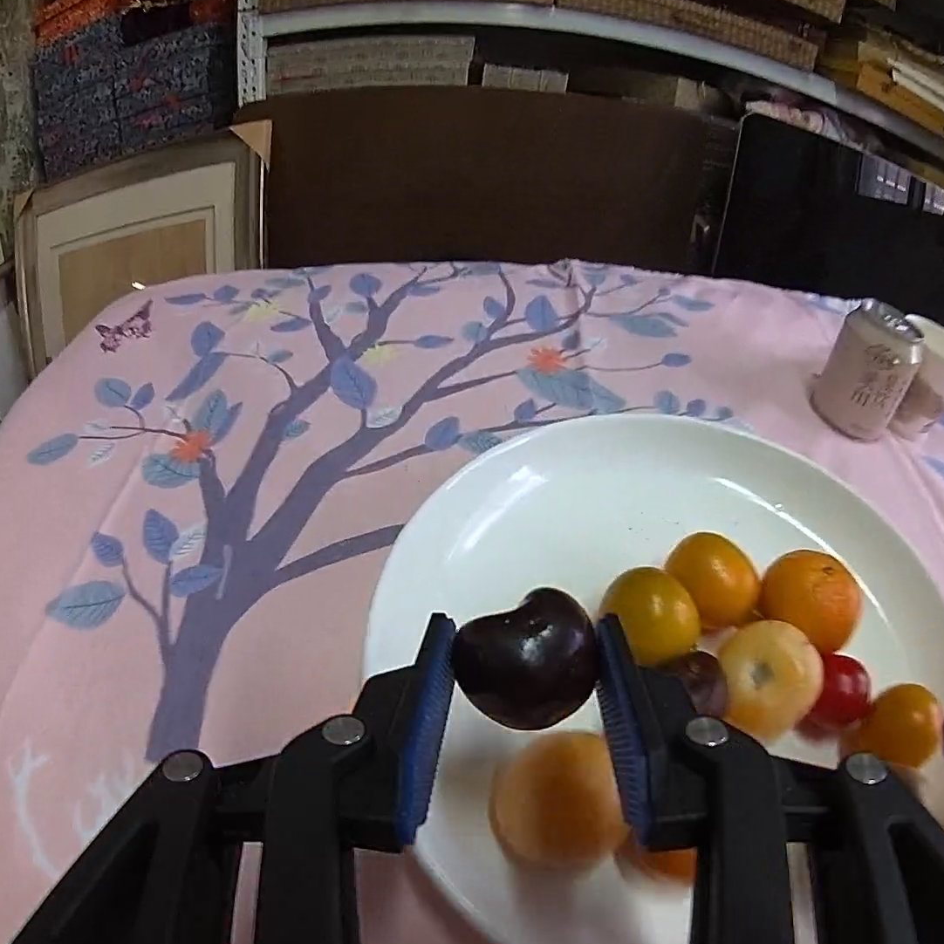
**Question:** the dark plum near 524,660, width
Answer in a sentence.
**Answer:** The real width of the dark plum near 524,660 is roughly 3.1 centimetres.

**Question:** How far from the camera would you say the can near 865,369 is? Answer in a sentence.
**Answer:** Along the camera's viewing axis, the can near 865,369 is 30.6 centimetres out.

**Question:** The dark plum near 524,660 or the white plate near 581,482, farther from camera? Answer in a sentence.
**Answer:** Of the dark plum near 524,660 and the white plate near 581,482, the camera is farther from the white plate.

